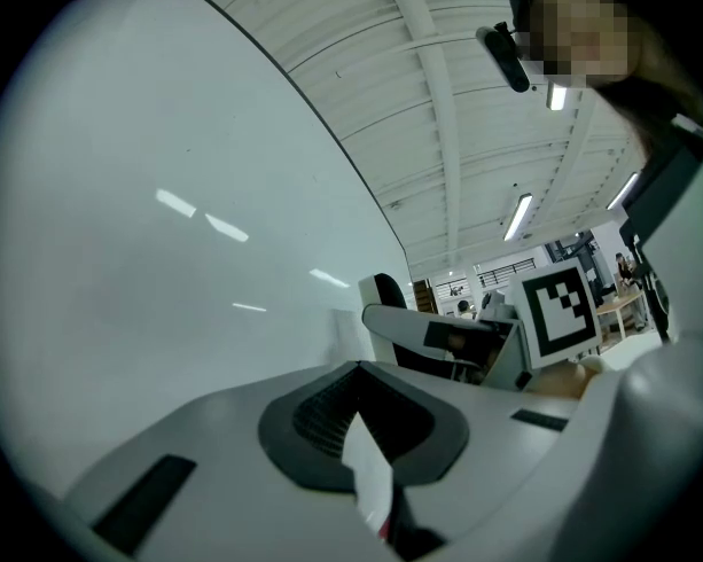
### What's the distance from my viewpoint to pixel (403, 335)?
5.1 inches

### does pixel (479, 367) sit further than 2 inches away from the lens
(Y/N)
Y

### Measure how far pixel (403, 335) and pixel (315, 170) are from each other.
10.3 inches

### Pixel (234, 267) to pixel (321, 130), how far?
15.3 inches

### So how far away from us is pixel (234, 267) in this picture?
4.1 inches

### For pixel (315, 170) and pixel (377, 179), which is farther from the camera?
Pixel (377, 179)

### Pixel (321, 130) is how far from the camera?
12.3 inches

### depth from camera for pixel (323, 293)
7.3 inches

